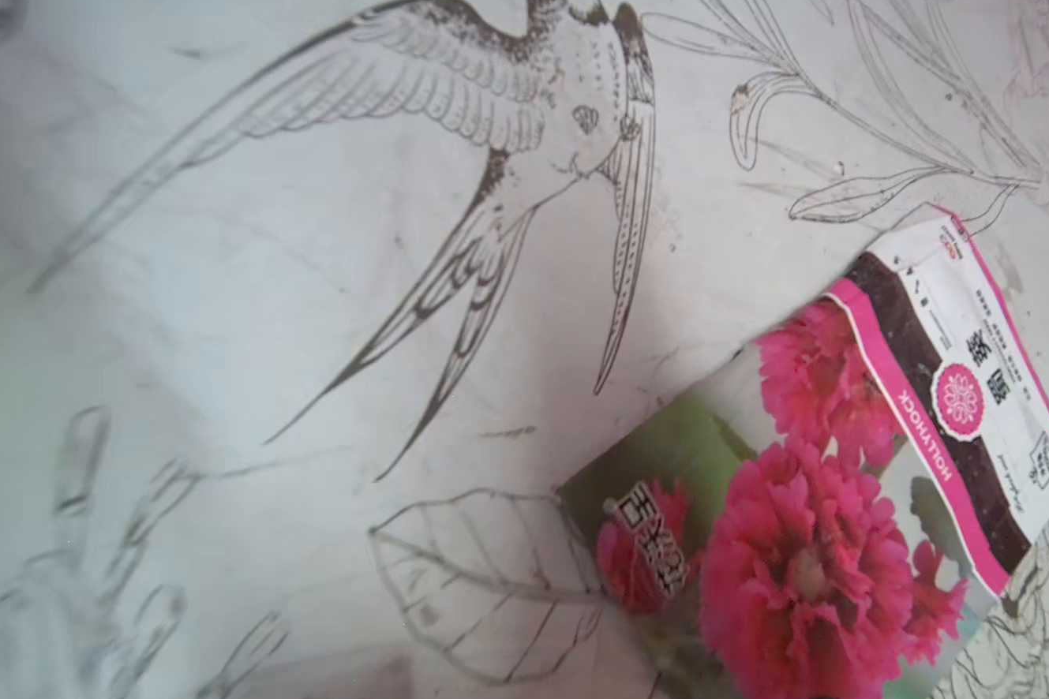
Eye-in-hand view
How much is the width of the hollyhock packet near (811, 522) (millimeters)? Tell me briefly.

The estimated width of the hollyhock packet near (811, 522) is 113mm.

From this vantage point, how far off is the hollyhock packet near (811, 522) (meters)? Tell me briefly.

From the lens, the hollyhock packet near (811, 522) is about 0.151m away.

